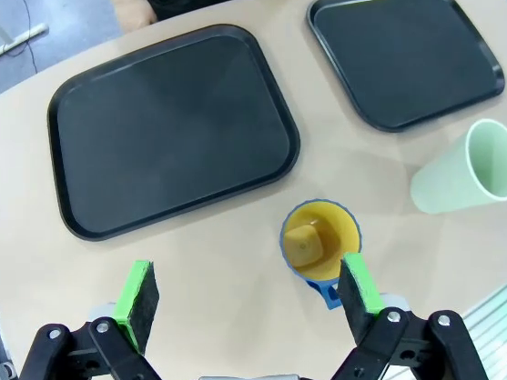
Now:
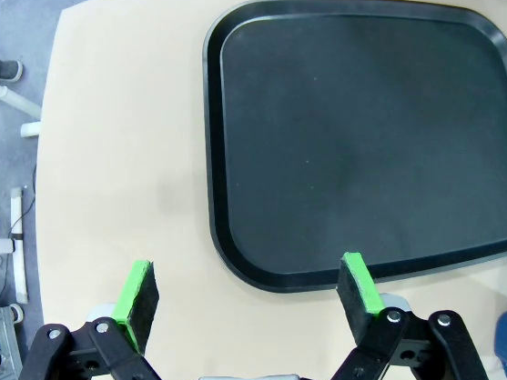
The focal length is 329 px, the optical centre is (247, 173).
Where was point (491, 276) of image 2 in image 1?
[259, 206]
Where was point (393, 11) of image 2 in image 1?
[158, 51]
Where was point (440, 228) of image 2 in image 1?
[199, 180]
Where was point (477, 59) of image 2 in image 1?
[225, 59]
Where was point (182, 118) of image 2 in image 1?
[45, 157]
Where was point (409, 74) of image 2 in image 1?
[167, 89]
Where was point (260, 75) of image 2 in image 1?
[80, 121]
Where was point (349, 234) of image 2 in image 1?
[137, 198]
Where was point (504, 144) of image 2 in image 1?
[251, 110]
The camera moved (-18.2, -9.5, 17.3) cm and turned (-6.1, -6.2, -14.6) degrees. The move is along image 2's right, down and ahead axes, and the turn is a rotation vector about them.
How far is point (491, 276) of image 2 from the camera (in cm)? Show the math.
Match in image 1: (259, 206)
Lens distortion: too large to triangulate
Depth by eye ≈ 24.7 cm
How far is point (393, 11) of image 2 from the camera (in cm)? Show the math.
Match in image 1: (158, 51)
Lens distortion: too large to triangulate
Depth by eye ≈ 29.0 cm
